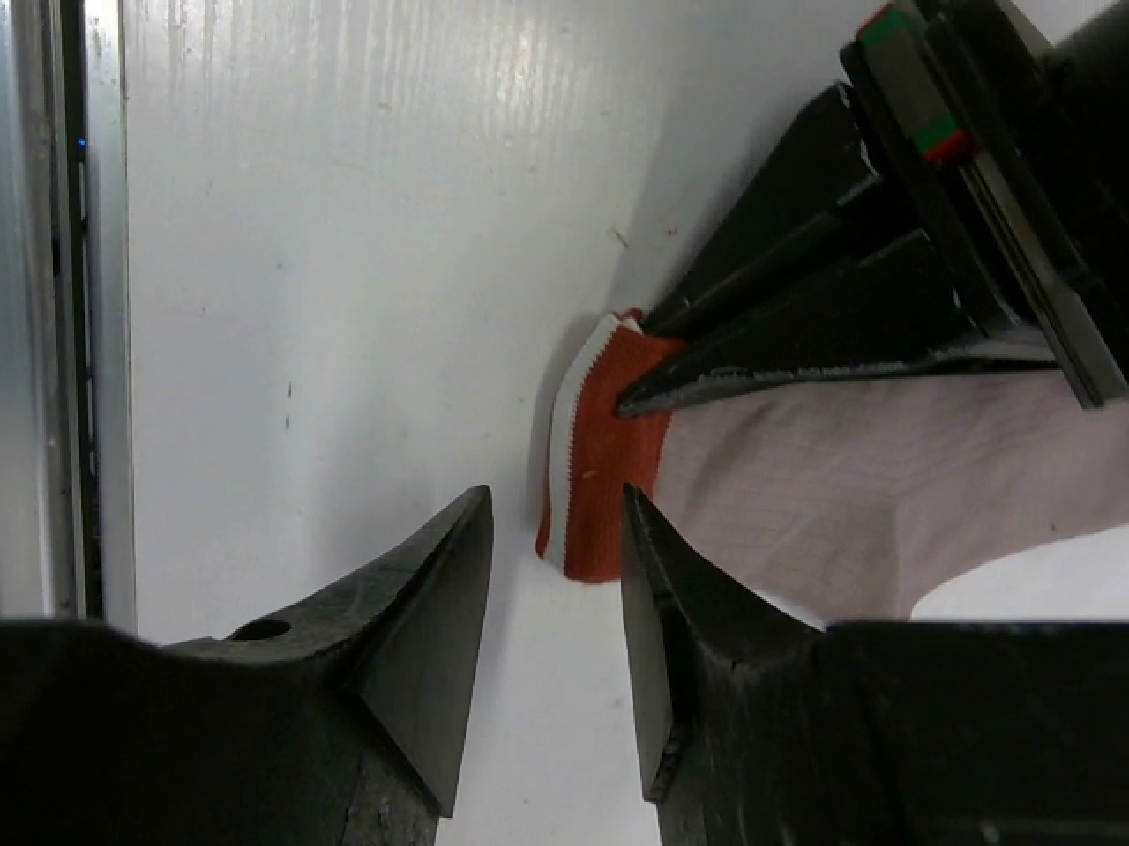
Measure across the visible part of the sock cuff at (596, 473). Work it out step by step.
True size ≈ 7.3 cm
Opposite edges: (571, 579), (635, 312)
Size in pixels = √((635 − 571)² + (579 − 312)²) = 275 px
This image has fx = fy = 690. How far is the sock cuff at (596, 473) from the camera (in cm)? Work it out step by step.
Depth = focal length × true size / size in pixels = 690 × 7.3 / 275 = 18.3 cm
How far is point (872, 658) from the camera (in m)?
0.033
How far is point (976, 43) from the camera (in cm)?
11.7
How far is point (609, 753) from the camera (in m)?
0.231
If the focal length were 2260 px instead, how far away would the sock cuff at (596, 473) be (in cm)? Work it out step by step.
Depth = focal length × true size / size in pixels = 2260 × 7.3 / 275 = 60.0 cm
